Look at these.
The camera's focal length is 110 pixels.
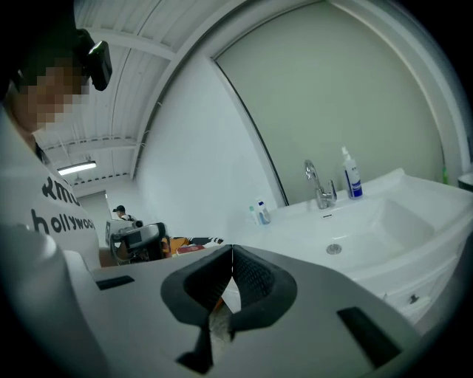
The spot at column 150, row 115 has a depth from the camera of 133.0 cm.
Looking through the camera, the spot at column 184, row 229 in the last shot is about 145.0 cm away.
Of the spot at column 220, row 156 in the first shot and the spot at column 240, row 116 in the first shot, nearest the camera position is the spot at column 240, row 116 in the first shot.
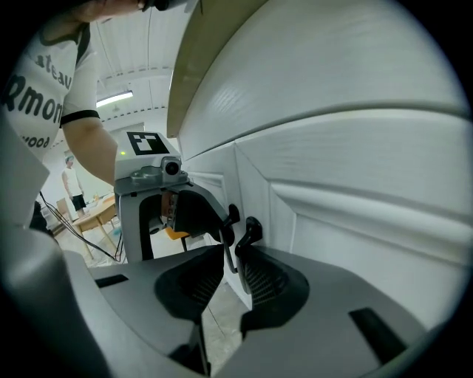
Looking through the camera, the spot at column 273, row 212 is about 8.5 cm away.
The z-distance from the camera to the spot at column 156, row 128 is 291.8 cm.
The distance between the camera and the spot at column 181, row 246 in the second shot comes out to 86.4 cm.
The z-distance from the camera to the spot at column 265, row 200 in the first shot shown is 71.4 cm.
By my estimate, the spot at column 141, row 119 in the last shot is 265.3 cm from the camera.
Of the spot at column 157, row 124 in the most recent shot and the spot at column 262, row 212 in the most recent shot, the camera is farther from the spot at column 157, row 124 in the most recent shot.
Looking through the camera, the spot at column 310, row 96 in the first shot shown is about 53.4 cm away.
